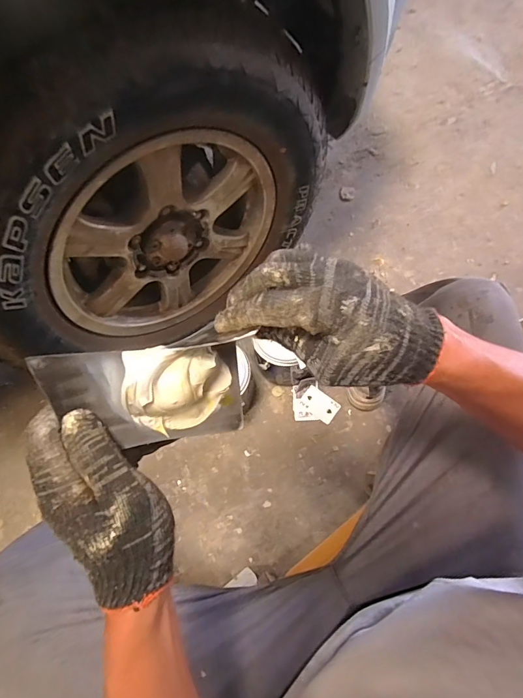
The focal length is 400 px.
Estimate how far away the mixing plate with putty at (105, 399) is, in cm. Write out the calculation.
Edges: (39, 389), (239, 376)
Actual size ~ 13.3 cm
Size in pixels = sqrt((239 - 39)**2 + (389 - 376)**2) = 200 px
Depth = focal length * actual size / size in pixels = 400 * 13.3 / 200 = 26.6 cm
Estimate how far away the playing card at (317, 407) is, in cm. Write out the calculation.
Edges: (293, 404), (340, 404)
Actual size ~ 11.1 cm
Size in pixels = 340 - 293 = 47 px
Depth = focal length * actual size / size in pixels = 400 * 11.1 / 47 = 94.5 cm
